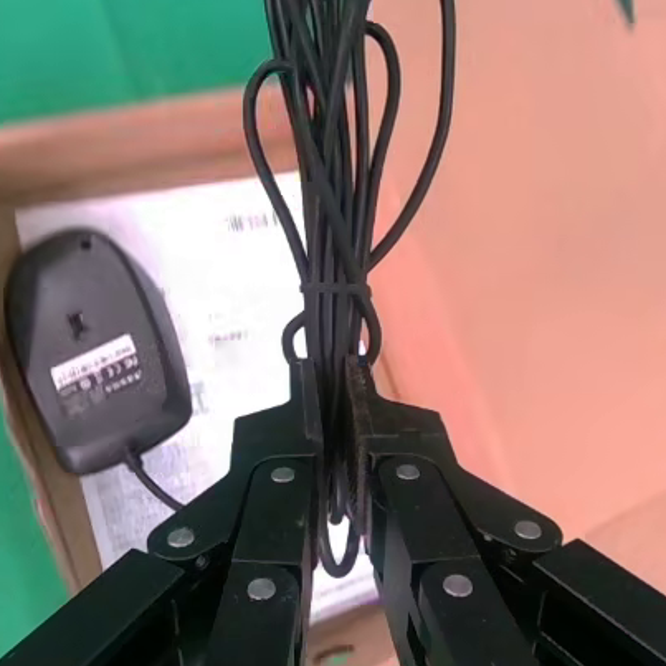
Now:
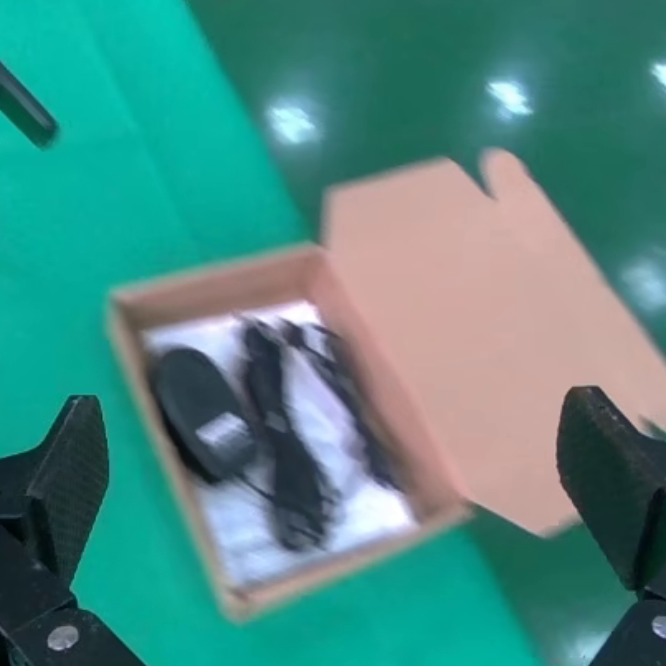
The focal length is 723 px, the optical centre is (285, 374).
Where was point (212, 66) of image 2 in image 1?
out of view
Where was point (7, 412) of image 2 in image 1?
out of view
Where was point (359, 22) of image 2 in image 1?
out of view
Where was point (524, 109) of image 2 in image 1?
out of view
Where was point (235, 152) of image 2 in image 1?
out of view
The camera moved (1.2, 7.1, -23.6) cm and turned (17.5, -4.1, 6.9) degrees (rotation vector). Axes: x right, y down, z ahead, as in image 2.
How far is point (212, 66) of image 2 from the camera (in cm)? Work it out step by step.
In image 1: out of view, so can't triangulate
Estimated depth ≈ 74.1 cm
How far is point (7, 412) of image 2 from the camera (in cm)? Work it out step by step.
In image 1: out of view, so can't triangulate
Estimated depth ≈ 50.5 cm
